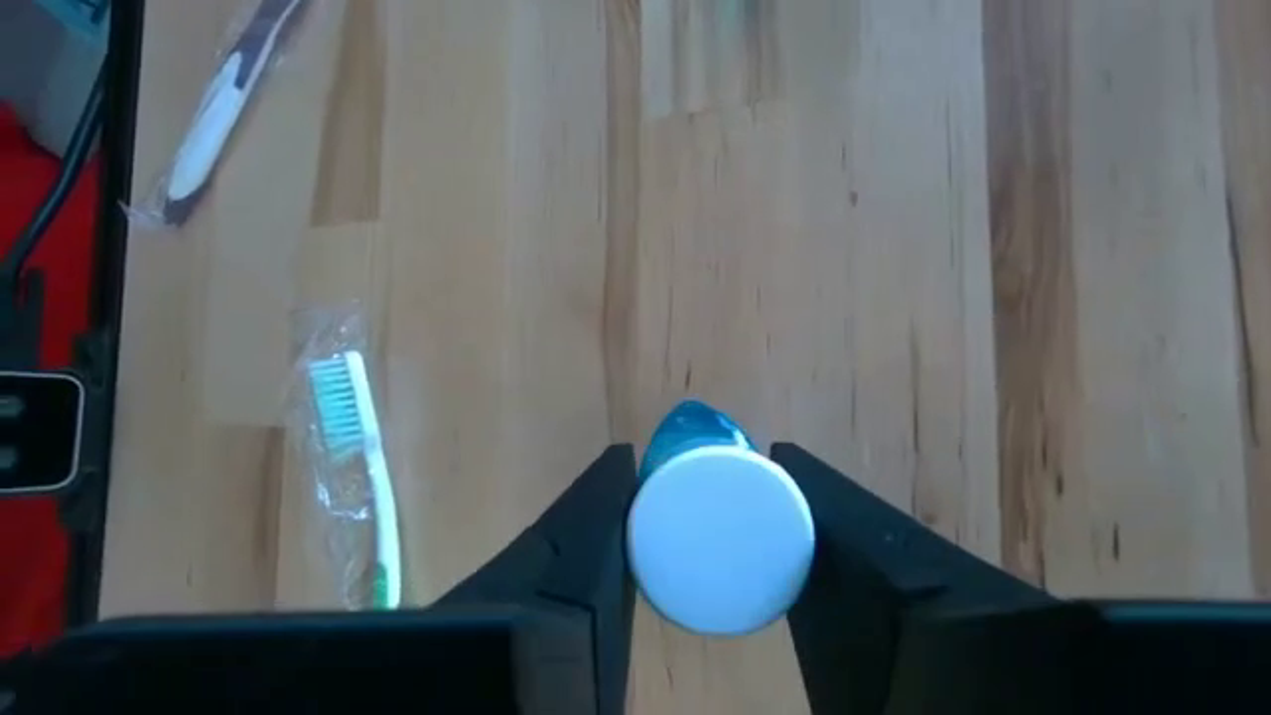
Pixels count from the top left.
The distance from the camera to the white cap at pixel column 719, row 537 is 0.078 metres.
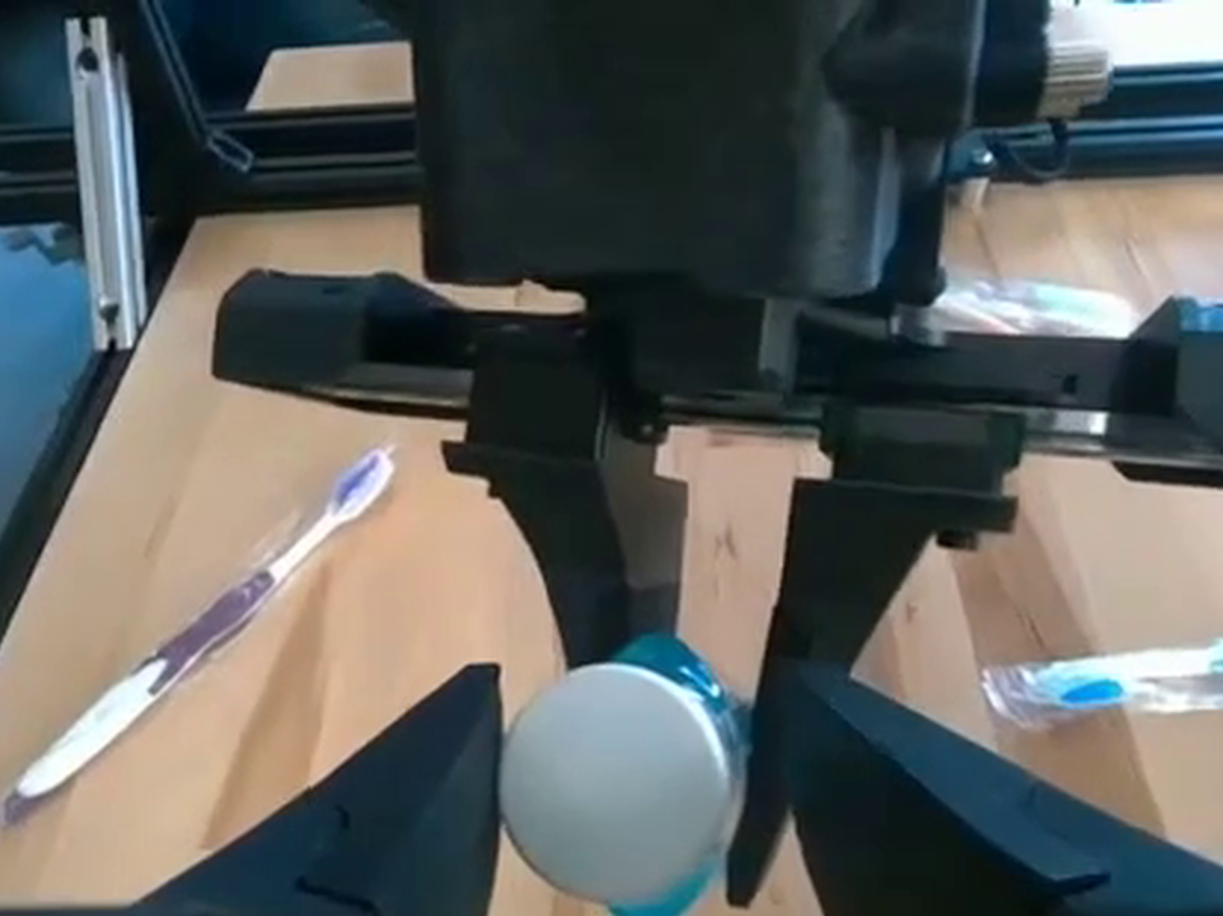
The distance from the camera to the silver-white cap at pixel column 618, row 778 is 0.088 metres.
